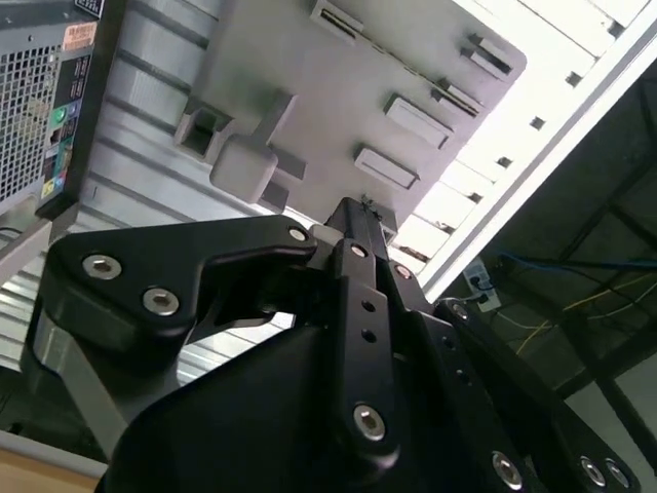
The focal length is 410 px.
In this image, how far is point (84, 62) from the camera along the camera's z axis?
301 millimetres

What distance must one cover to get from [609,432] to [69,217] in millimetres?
1775

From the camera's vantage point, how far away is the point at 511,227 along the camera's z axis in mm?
1255

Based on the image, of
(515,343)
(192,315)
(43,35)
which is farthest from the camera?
(515,343)

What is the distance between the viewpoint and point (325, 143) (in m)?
0.34

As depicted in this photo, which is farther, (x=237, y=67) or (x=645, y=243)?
(x=645, y=243)

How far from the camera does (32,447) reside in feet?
2.89

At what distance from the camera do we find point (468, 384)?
0.08 meters

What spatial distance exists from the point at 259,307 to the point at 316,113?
25.5 centimetres

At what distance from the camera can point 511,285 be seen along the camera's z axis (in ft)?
4.50

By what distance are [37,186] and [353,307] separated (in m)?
0.33

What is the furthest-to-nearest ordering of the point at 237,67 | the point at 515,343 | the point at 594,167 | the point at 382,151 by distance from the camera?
the point at 515,343 > the point at 594,167 > the point at 382,151 > the point at 237,67

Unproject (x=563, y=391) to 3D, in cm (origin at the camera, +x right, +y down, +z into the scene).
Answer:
(96.7, 60.4, 164.7)

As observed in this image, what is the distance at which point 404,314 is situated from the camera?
10.5 cm

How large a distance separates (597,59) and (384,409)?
1.169 feet

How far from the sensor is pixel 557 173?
1.16 meters

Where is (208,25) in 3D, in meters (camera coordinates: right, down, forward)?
(-0.090, -0.167, 0.307)

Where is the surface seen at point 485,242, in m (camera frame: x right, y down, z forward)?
(0.155, -0.002, 0.397)

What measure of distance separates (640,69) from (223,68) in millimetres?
322

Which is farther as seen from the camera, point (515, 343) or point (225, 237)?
point (515, 343)

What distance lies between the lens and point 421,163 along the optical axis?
13.79 inches

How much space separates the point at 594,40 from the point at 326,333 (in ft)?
1.12
